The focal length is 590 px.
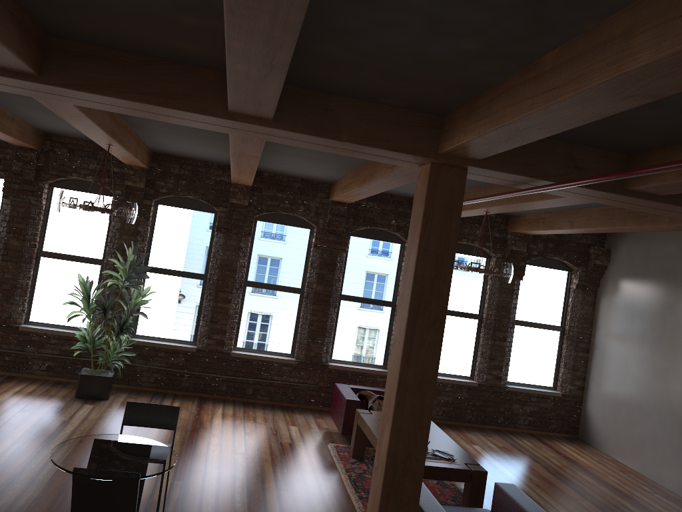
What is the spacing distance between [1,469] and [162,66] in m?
3.91

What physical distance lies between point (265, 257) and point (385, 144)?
5.21m

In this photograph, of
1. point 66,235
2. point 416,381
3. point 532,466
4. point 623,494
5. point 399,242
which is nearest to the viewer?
point 416,381

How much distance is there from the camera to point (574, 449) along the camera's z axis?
892cm

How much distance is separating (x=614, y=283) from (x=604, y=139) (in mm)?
6012

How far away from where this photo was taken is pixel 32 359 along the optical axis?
820cm

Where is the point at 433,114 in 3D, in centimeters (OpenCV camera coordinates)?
(65, -80, 414)

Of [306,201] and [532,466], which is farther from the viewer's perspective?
[306,201]

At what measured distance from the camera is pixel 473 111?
361 cm

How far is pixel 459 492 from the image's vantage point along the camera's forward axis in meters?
6.32

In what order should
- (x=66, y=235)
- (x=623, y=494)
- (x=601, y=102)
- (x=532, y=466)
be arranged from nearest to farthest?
(x=601, y=102) → (x=623, y=494) → (x=532, y=466) → (x=66, y=235)

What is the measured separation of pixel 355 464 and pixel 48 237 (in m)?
5.35

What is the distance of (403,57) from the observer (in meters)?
3.12

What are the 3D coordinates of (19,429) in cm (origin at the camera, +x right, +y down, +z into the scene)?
(-338, 211, 621)

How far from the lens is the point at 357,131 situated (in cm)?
406

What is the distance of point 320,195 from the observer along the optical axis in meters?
8.93

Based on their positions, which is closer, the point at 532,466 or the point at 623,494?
the point at 623,494

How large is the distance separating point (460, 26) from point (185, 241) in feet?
22.6

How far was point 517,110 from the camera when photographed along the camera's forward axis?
300 cm

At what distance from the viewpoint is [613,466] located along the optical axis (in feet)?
27.3

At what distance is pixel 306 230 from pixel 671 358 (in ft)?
17.7

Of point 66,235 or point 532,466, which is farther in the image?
point 66,235

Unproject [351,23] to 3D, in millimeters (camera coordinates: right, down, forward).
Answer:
(52, -966, 2772)
